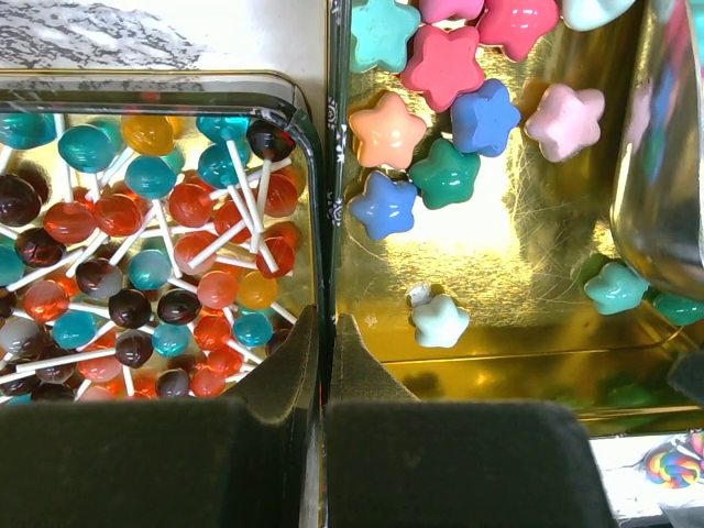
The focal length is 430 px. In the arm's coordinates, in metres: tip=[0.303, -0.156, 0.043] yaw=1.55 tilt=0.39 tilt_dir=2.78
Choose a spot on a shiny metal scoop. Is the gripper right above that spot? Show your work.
Shiny metal scoop: pixel (658, 198)
Spot straight below the gripper: (330, 286)
Offset right in the picture ≈ 0.096 m
Offset up in the picture ≈ 0.046 m
Picture right, in the arm's axes = (cos(yaw), sin(yaw)) = (cos(1.55), sin(1.55)) = (0.021, 1.000)
Picture up, in the arm's axes = (-sin(yaw), cos(yaw)) = (-1.000, 0.021)
Move = offset right × picture right + offset up × picture up = 0.096 × (0.021, 1.000) + 0.046 × (-1.000, 0.021) = (-0.044, 0.097) m
Goal = tip + move = (0.303, -0.156) + (-0.044, 0.097) = (0.259, -0.059) m
Length of the move = √((-0.044)² + 0.097²) = 0.107 m
Lined up (within 0.02 m)? 0.107 ≥ 0.02, so no
